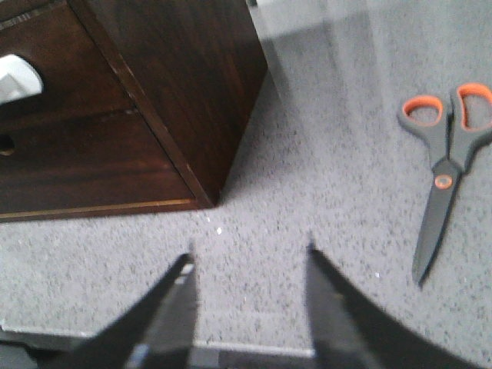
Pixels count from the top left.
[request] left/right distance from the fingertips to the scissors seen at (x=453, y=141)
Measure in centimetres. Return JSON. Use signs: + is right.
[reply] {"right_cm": 15.8}
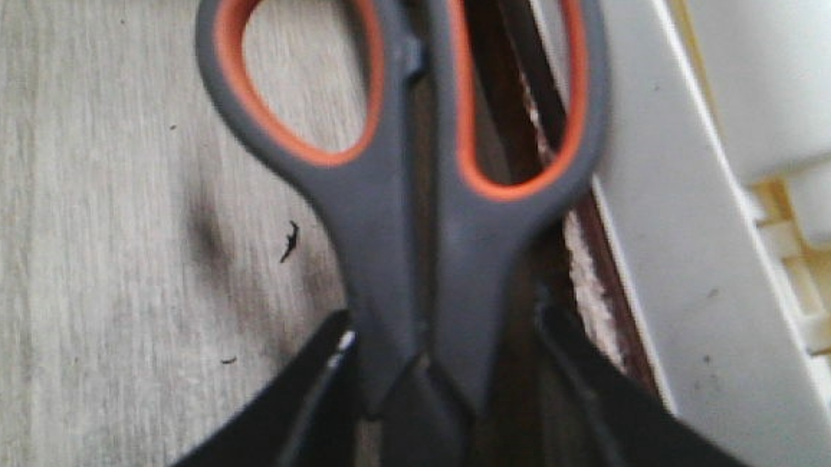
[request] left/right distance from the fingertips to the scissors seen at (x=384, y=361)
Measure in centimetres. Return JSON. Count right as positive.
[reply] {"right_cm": -1.2}
